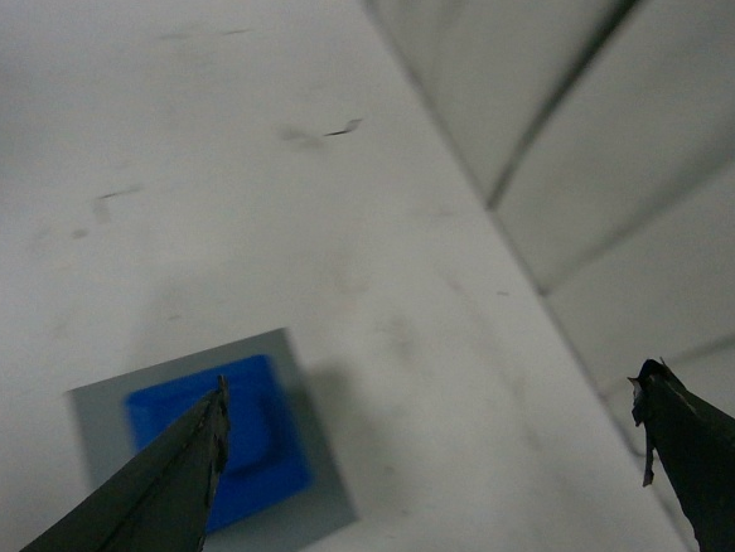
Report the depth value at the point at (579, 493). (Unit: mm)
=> 326 mm
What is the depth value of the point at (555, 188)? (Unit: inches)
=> 12.8 in
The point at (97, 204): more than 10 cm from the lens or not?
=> yes
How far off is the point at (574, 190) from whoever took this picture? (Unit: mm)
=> 311 mm
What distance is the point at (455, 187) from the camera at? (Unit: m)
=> 0.421 m
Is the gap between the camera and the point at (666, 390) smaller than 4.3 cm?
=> no
